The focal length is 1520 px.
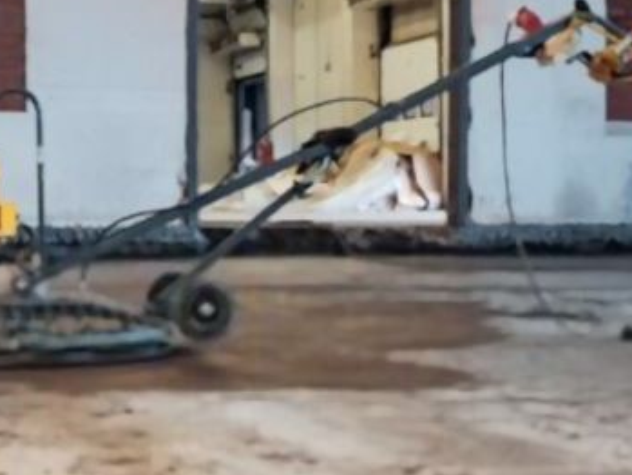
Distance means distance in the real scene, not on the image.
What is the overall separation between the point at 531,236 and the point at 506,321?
460 centimetres

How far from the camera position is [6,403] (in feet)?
10.7

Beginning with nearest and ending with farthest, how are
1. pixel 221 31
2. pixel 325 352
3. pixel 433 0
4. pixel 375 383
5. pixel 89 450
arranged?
pixel 89 450
pixel 375 383
pixel 325 352
pixel 433 0
pixel 221 31

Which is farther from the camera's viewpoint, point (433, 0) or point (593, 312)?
point (433, 0)

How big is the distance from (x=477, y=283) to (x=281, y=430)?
4097mm

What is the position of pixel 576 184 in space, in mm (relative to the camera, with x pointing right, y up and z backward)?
(1690, 346, -9817)

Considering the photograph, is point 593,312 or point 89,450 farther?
point 593,312

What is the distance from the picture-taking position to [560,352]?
4166mm

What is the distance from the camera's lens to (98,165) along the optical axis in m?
9.23

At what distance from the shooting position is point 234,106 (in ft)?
84.8

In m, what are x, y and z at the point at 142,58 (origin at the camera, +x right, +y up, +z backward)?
(-1.05, 1.08, -9.32)

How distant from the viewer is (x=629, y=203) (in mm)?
9937

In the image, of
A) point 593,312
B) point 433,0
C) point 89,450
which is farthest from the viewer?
point 433,0

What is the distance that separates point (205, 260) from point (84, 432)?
1244 mm

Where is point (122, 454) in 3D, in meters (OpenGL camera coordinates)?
(-0.34, -0.38, -2.66)

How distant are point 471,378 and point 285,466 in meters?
1.21

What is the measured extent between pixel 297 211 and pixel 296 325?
6576 millimetres

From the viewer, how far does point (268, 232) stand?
955cm

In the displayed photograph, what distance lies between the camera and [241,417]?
3.03 metres

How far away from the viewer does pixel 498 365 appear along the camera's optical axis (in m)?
3.90

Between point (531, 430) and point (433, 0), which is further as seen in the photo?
point (433, 0)

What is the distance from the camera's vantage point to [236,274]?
7.56 meters

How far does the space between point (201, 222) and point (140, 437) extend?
756 centimetres
